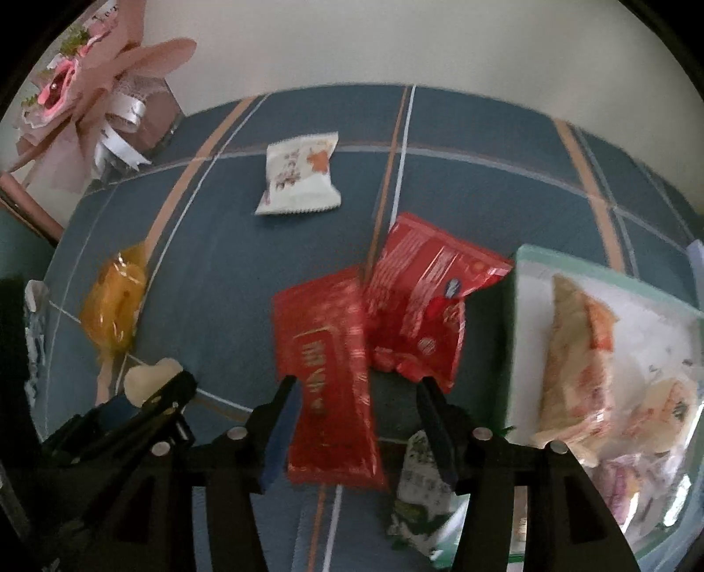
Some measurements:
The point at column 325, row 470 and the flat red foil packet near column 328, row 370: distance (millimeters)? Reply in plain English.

That's roughly 51 mm.

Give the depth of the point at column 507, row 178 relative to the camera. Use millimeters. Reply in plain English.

The camera is 185 mm from the point at column 507, row 178.

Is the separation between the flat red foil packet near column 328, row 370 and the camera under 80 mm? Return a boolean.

false

